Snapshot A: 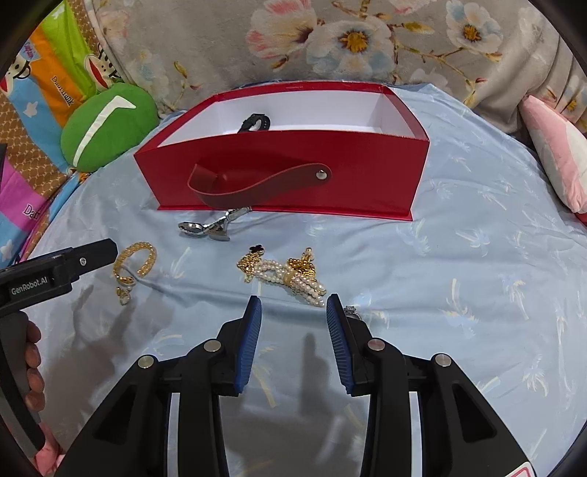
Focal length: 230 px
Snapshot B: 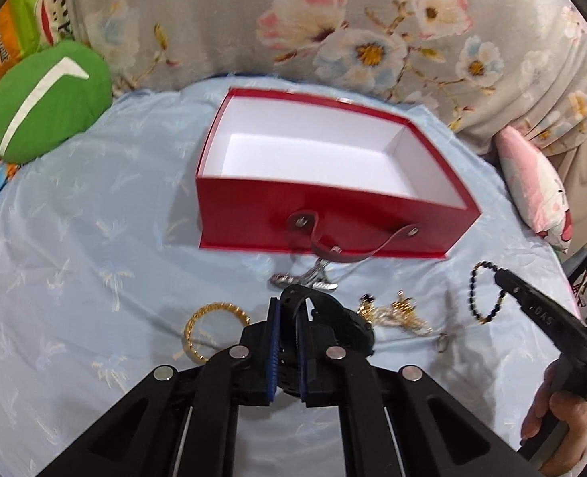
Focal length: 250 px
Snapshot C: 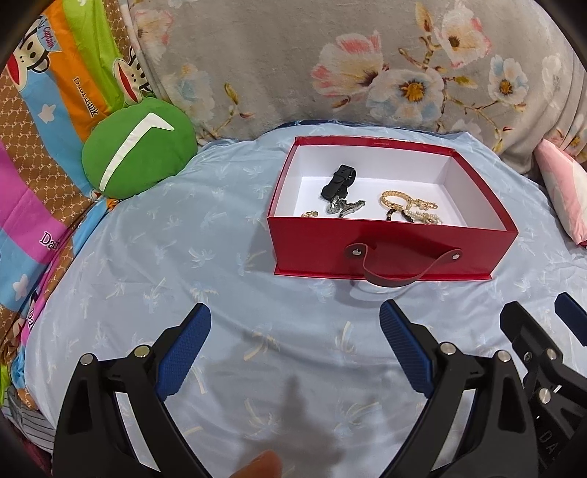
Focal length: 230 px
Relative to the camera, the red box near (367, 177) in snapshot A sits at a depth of nineteen centimetres.
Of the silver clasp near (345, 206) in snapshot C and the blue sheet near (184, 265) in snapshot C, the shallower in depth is the blue sheet.
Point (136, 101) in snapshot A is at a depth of forty-eight centimetres.
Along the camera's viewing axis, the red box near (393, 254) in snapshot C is twenty-four centimetres out.
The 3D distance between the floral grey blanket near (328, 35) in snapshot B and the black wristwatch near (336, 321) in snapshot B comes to fifty-six centimetres.
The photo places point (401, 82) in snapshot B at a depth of fifty centimetres.
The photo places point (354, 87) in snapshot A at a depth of thirty-one centimetres.
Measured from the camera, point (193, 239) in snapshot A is twenty-three centimetres away.
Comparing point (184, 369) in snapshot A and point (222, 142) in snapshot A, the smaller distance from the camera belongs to point (184, 369) in snapshot A.
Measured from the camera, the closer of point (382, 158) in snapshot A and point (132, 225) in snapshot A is point (382, 158) in snapshot A.
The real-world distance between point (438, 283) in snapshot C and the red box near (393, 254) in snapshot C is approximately nine centimetres.
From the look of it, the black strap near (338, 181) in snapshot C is thirty-eight centimetres from the camera.
